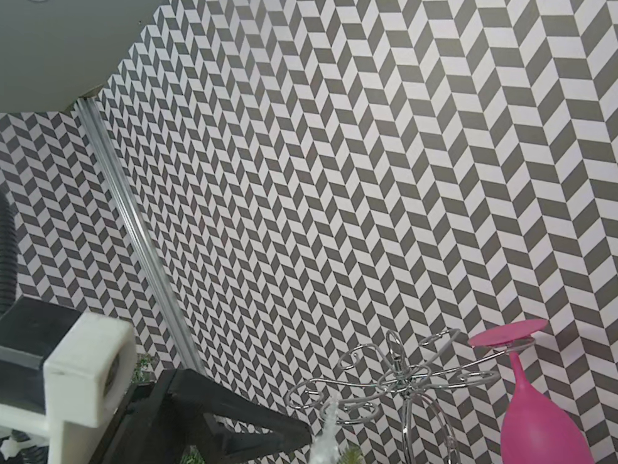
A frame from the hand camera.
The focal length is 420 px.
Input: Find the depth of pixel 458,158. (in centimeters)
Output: I'd estimate 52.8 centimetres.
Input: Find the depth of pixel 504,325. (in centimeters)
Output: I'd estimate 50.6 centimetres.
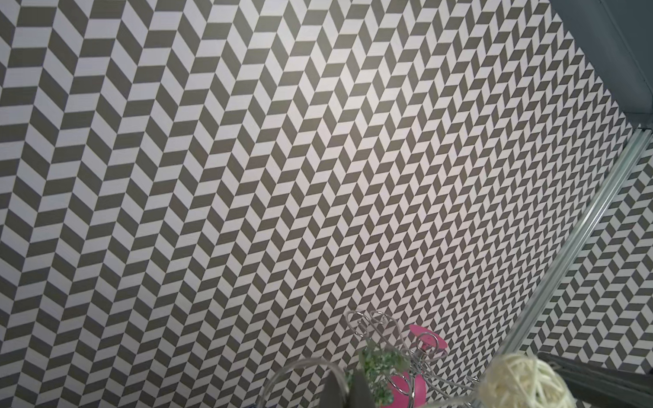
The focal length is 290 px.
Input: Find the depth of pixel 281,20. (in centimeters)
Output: I'd estimate 37.3 centimetres.
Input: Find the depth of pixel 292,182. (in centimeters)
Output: I'd estimate 45.5 centimetres.
